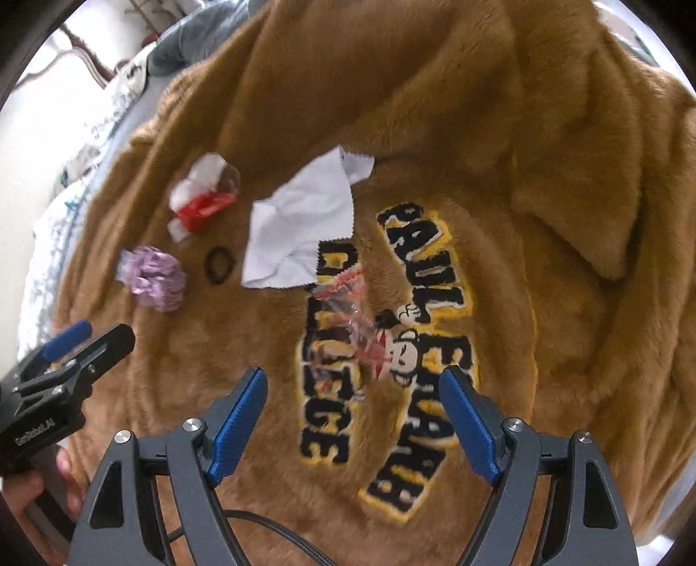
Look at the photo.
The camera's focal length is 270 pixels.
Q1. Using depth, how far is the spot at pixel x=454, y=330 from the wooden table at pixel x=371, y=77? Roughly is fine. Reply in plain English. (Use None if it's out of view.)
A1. None

Q2. At which pixel can you see a white sheet, and how far away, in inches? (Use None if it's out of view.)
A2. x=300, y=234, 8 inches

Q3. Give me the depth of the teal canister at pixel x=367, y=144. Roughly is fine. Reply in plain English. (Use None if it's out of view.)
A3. None

